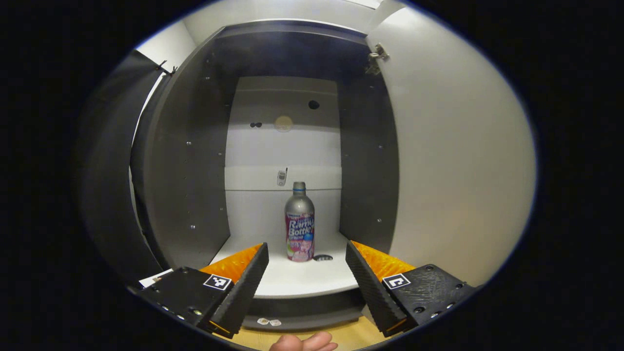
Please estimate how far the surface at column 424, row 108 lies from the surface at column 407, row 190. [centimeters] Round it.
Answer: Approximately 14 centimeters.
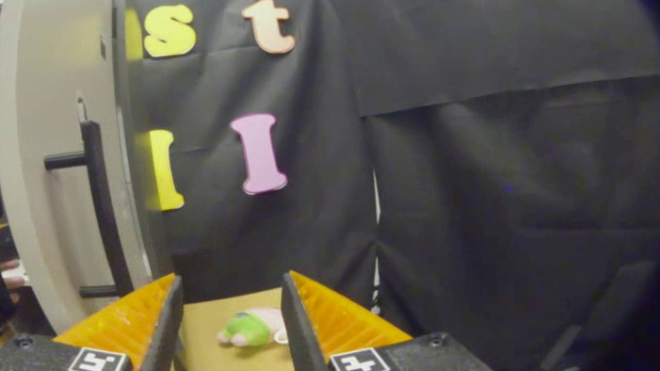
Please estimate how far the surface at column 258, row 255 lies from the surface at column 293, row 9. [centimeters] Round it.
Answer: Approximately 105 centimeters.
